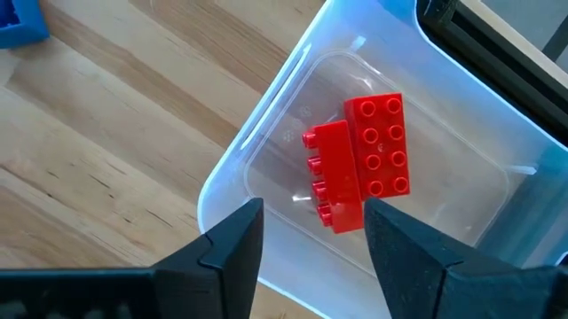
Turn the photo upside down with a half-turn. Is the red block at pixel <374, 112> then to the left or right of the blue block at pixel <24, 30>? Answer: Left
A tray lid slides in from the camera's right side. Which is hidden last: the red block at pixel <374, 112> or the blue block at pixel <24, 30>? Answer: The blue block
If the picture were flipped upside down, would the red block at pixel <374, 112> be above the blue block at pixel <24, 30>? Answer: Yes
